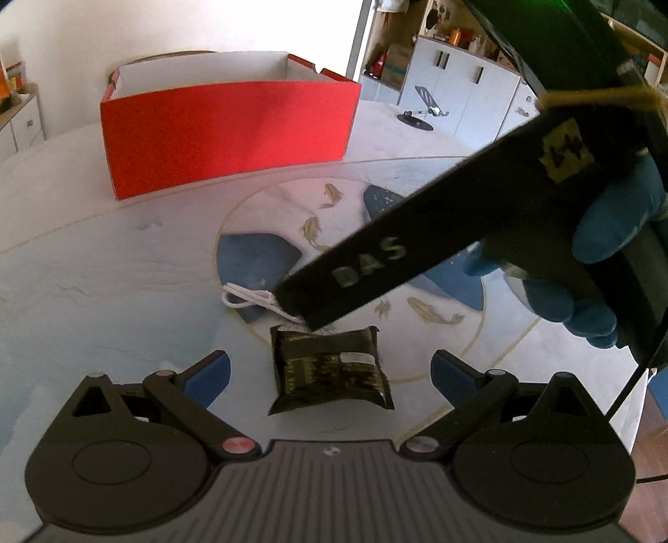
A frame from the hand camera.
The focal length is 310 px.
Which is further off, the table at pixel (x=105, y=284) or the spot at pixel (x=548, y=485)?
table at pixel (x=105, y=284)

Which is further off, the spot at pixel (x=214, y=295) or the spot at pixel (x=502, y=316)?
spot at pixel (x=502, y=316)

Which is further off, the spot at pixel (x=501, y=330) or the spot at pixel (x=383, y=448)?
spot at pixel (x=501, y=330)

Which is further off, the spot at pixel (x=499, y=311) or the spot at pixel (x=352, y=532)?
spot at pixel (x=499, y=311)

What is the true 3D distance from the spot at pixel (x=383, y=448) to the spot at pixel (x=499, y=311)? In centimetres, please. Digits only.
24.7

